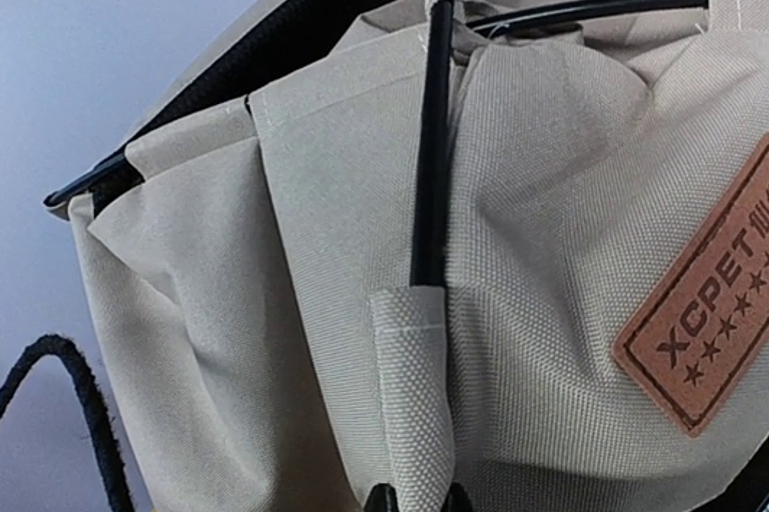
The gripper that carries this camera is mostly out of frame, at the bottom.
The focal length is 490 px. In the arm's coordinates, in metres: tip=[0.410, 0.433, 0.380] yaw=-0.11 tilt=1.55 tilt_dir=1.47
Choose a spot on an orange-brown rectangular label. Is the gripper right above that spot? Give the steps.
Orange-brown rectangular label: at (722, 284)
Going straight down, the gripper lands at: (419, 504)
Error right in the image ≈ 0.081 m
Error up in the image ≈ 0.029 m
Image right, in the arm's axes = (cos(yaw), sin(yaw)) = (cos(-0.11), sin(-0.11)) = (0.994, -0.110)
Image up, in the arm's axes = (-sin(yaw), cos(yaw)) = (0.110, 0.994)
Move = error right × image right + error up × image up = 0.081 × (0.994, -0.110) + 0.029 × (0.110, 0.994) = (0.084, 0.020) m
New position = tip + move = (0.410, 0.433) + (0.084, 0.020) = (0.494, 0.453) m
Length of the move = √(0.084² + 0.020²) = 0.086 m
Lined up (within 0.02 m)? 0.086 ≥ 0.02, so no
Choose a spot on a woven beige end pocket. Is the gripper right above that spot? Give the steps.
Woven beige end pocket: at (414, 399)
Going straight down, the gripper lands at: (419, 504)
Error right in the image ≈ 0.008 m
Error up in the image ≈ 0.004 m
Image right, in the arm's axes = (cos(yaw), sin(yaw)) = (cos(-0.11), sin(-0.11)) = (0.994, -0.110)
Image up, in the arm's axes = (-sin(yaw), cos(yaw)) = (0.110, 0.994)
Move = error right × image right + error up × image up = 0.008 × (0.994, -0.110) + 0.004 × (0.110, 0.994) = (0.008, 0.003) m
New position = tip + move = (0.410, 0.433) + (0.008, 0.003) = (0.418, 0.436) m
Length of the move = √(0.008² + 0.003²) = 0.009 m
Lined up (within 0.02 m)? 0.009 < 0.02, so yes
